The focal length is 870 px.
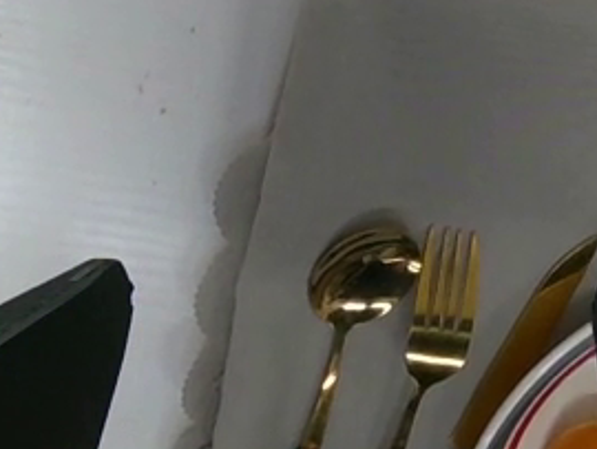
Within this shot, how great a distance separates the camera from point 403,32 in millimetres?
260

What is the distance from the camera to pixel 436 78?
276 millimetres

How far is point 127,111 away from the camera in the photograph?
0.28 meters

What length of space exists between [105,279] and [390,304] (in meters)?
0.17

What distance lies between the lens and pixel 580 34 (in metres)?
0.27

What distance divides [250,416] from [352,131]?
0.11 meters

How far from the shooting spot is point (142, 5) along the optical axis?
10.66 inches

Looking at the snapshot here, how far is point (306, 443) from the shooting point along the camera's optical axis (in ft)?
1.11

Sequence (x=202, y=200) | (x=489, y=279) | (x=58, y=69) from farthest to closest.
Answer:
(x=489, y=279)
(x=202, y=200)
(x=58, y=69)

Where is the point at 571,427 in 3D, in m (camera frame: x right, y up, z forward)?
(0.113, -0.084, 0.351)

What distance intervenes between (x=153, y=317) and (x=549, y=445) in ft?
0.56

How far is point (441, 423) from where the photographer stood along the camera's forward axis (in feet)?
1.15

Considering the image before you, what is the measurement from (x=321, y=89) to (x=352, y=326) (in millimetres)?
96

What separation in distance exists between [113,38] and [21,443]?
183mm

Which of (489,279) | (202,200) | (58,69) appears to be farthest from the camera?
(489,279)

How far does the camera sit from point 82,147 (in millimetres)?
286

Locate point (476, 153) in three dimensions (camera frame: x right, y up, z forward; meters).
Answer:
(0.062, 0.025, 0.298)

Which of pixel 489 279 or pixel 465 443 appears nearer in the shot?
pixel 489 279

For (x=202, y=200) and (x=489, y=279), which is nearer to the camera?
(x=202, y=200)

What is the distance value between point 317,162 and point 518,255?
9.3cm

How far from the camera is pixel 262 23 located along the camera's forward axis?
0.28 metres

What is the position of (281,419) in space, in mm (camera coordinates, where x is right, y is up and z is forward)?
(-5, -72, 329)

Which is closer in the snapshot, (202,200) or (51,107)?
(51,107)
